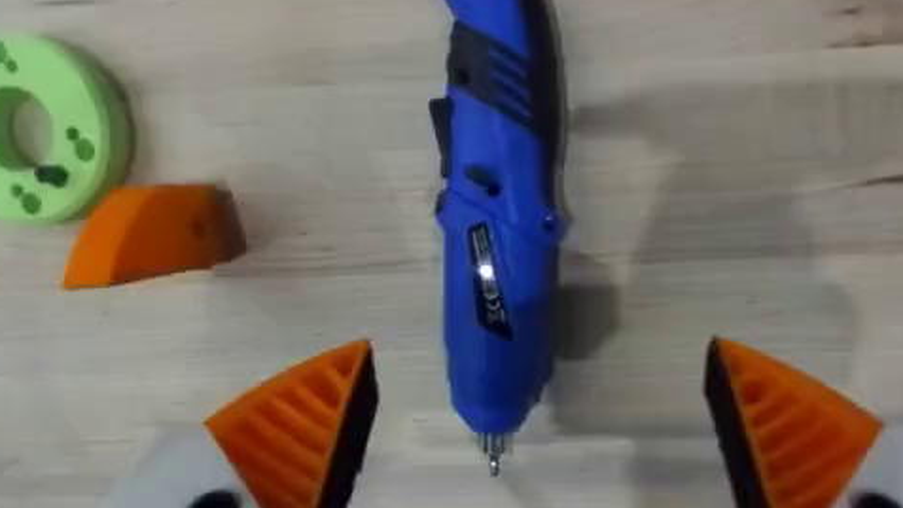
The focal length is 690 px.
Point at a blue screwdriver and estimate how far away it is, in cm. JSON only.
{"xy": [495, 114], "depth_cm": 28.7}
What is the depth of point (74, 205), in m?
0.33
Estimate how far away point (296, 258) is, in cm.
34.4
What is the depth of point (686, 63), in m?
0.31
